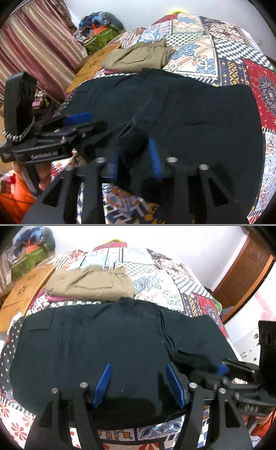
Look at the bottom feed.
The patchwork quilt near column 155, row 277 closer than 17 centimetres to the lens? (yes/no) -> No.
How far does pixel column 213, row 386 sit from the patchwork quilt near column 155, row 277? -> 37.9 centimetres.
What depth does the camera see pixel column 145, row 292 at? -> 29.1 centimetres.
